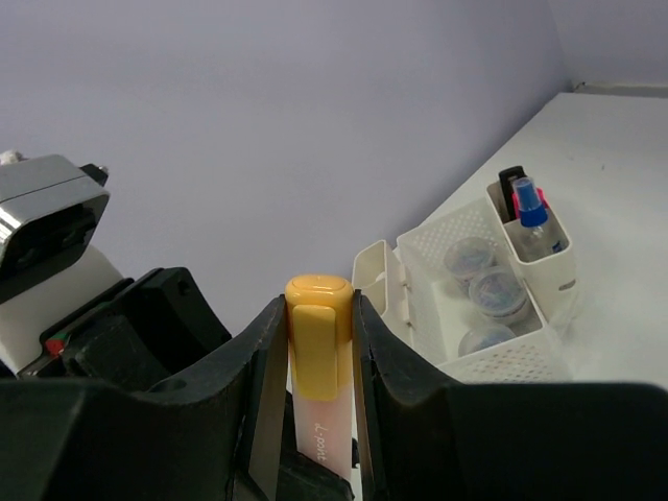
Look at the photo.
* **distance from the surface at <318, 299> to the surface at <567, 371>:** 34.3cm.
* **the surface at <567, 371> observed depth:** 38.1cm.
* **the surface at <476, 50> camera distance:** 62.4cm.
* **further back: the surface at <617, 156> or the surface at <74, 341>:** The surface at <617, 156>.
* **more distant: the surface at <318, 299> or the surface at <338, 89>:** The surface at <338, 89>.
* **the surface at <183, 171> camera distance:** 54.2cm.
